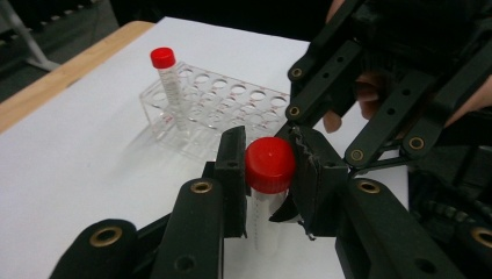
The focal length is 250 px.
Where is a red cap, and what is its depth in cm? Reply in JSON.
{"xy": [270, 161], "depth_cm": 9.1}
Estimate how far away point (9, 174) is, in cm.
29.1
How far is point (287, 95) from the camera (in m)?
0.275
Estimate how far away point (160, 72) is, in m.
0.231
